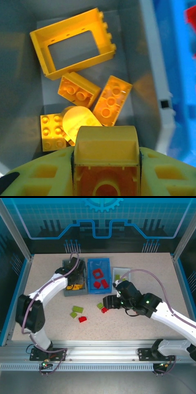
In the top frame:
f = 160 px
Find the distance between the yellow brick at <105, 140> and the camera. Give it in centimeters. 7.7 centimeters
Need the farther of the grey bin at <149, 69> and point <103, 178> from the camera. the grey bin at <149, 69>
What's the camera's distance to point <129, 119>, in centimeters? 22.4 centimeters
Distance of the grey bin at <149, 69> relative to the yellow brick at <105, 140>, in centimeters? 7.5 centimeters
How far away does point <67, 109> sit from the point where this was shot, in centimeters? 19.3 centimeters
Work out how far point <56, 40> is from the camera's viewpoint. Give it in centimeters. 24.2 centimeters
